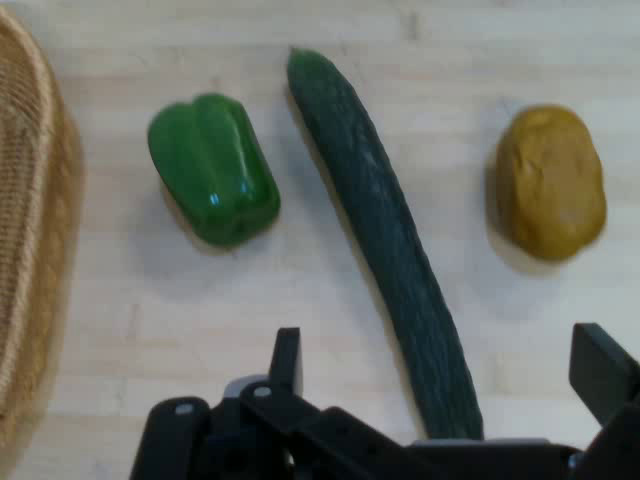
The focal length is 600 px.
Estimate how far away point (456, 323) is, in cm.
37.5
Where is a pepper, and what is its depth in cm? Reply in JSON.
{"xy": [207, 157], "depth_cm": 36.3}
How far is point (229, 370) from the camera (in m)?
0.387
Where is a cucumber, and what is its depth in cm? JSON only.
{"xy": [338, 122], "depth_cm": 37.5}
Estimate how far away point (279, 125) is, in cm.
42.8
